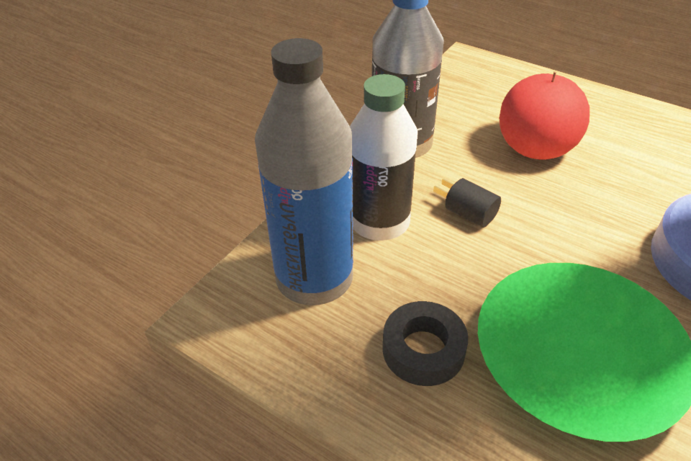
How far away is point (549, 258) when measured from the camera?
50.7cm

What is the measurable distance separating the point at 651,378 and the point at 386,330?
18.3 cm

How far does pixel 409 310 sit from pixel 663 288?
0.207 meters

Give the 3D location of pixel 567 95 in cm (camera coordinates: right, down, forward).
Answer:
(19.8, -12.1, 54.7)

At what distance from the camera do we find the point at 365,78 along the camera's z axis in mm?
2453

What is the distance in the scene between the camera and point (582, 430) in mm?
381

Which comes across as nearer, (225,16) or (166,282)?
(166,282)

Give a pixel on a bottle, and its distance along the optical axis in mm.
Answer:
[383, 160], 463 mm

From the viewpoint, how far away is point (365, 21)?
279.3 cm

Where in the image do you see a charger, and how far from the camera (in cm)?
(470,201), 52.1 cm

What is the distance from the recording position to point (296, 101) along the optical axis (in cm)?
36.4

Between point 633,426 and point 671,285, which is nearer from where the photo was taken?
point 633,426

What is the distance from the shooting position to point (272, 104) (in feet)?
1.231

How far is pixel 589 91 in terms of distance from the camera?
0.681 metres

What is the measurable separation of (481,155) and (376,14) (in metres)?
2.427

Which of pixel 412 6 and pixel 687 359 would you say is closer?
pixel 687 359

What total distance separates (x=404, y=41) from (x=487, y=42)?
229.4cm

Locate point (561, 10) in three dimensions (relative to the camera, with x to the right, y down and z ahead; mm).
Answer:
(1000, -1020, 2843)

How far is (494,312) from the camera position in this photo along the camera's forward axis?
448 mm
